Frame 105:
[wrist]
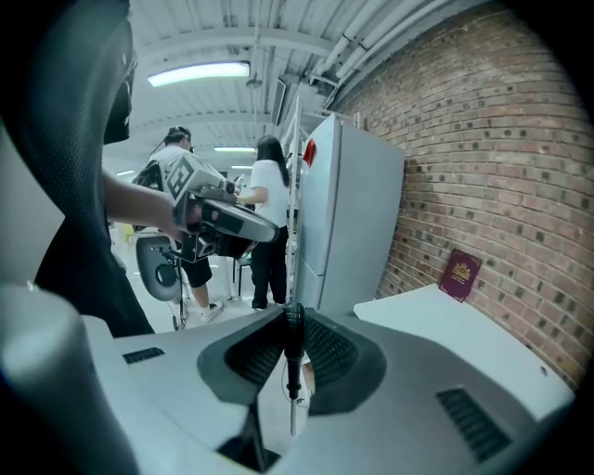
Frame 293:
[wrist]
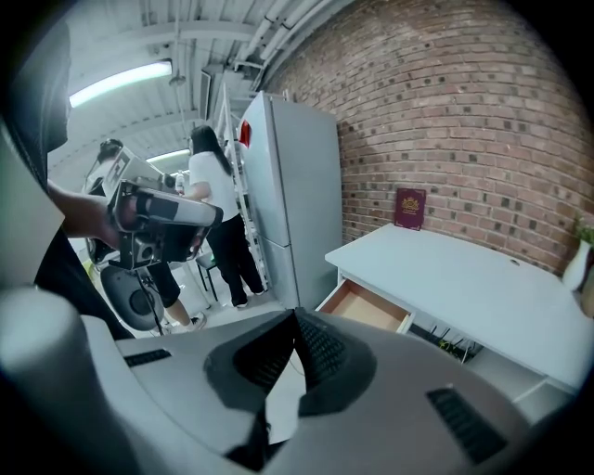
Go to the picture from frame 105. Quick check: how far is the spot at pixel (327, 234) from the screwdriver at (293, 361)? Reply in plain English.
Straight-line distance, the spot at pixel (327, 234) to the screwdriver at (293, 361): 65.0 cm.
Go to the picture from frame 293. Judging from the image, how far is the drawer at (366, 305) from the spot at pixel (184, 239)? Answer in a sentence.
distance from the drawer at (366, 305) to the spot at pixel (184, 239) is roughly 64.8 cm
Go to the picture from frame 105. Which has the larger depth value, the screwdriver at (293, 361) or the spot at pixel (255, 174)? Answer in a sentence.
Comparing the screwdriver at (293, 361) with the spot at pixel (255, 174), the object at greater depth is the spot at pixel (255, 174).
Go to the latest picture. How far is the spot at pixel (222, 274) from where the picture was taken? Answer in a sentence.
The spot at pixel (222, 274) has a depth from the camera of 108.3 cm.
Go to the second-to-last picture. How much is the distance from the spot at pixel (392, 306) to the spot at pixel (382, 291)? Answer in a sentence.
distance from the spot at pixel (392, 306) to the spot at pixel (382, 291) is roughly 62.4 cm
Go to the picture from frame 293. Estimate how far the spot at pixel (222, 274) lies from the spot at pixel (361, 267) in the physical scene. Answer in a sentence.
The real-world distance between the spot at pixel (361, 267) and the spot at pixel (222, 274) is approximately 107.4 cm.
